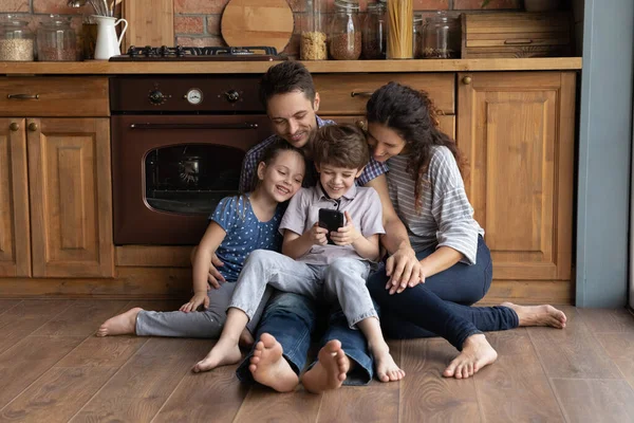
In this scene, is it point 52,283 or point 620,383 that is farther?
point 52,283

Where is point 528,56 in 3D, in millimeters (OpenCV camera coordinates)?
(759, -555, 3113)

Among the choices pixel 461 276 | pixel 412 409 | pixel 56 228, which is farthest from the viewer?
pixel 56 228

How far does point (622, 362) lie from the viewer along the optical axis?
2410 millimetres

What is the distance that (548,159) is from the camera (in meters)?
3.03

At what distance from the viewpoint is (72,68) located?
3.07 metres

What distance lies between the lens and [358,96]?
3.05 m

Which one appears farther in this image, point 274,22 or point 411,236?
point 274,22

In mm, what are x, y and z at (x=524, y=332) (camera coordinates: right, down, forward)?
(645, 376, 2699)

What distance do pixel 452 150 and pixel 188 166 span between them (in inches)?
38.6

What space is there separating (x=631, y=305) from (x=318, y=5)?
1668mm

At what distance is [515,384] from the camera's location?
2217 millimetres

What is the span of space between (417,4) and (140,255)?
1479 mm

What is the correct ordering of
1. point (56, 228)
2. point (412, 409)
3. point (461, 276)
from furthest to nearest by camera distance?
point (56, 228), point (461, 276), point (412, 409)

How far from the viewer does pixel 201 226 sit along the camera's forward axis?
10.3ft

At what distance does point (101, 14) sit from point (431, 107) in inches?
57.9

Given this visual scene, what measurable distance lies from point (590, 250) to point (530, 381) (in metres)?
0.95

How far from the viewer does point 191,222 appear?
3.14 m

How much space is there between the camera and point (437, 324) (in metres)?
2.42

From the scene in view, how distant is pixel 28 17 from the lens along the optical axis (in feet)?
11.9

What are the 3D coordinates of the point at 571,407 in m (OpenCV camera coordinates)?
(0.60, 0.46, 2.05)

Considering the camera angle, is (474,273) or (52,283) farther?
(52,283)

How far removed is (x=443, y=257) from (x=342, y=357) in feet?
2.11
